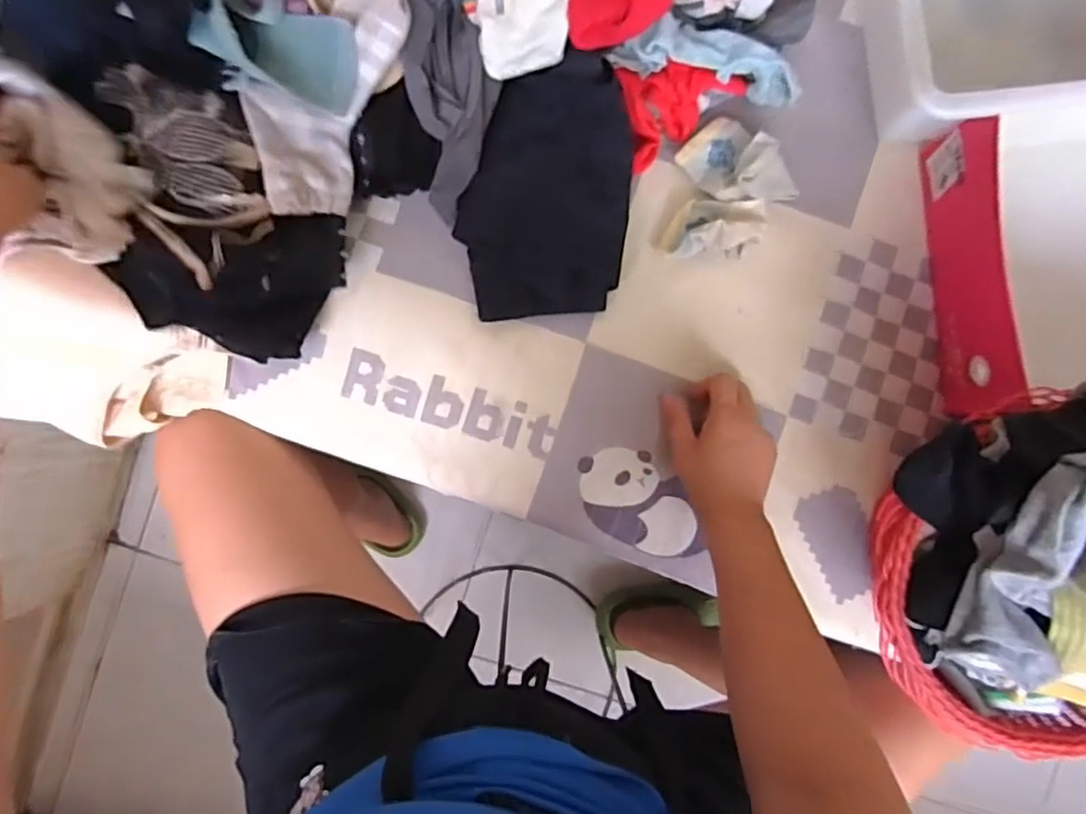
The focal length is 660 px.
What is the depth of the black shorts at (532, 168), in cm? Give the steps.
Opposite edges: (571, 48), (532, 316)
Actual span ≈ 22.2 cm
Span in the image = √((571 - 532)² + (316 - 48)²) = 271 px
Depth = focal length × actual span / span in the image = 660 × 22.2 / 271 = 54.1 cm
